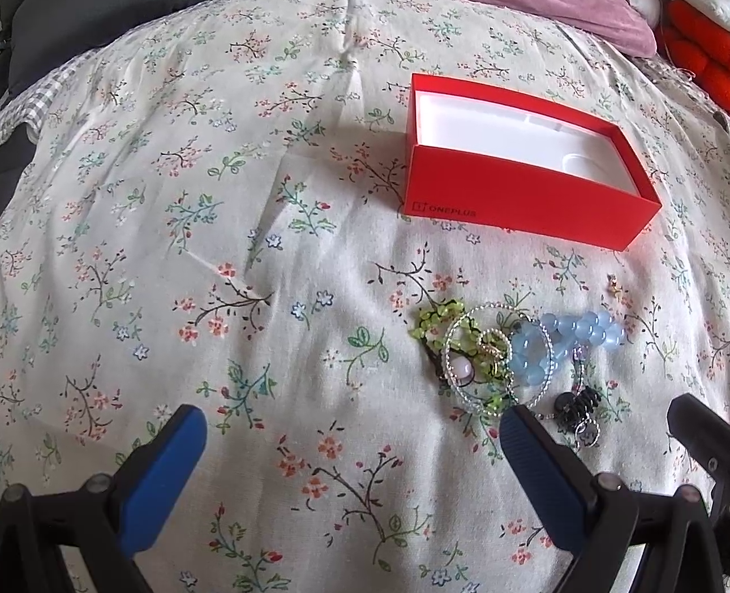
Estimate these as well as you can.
the depth at the spot at pixel (347, 511)? Use mm.
136mm

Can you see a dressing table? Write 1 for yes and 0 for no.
0

Locate the bedspread and estimate the distance from the camera (mm).
(196, 237), 203mm

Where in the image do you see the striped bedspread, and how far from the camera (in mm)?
No striped bedspread in view, so I can't say.

How far from the spot at pixel (232, 243) is the spot at pixel (484, 326)? Use mm.
155mm

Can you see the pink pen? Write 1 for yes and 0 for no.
0

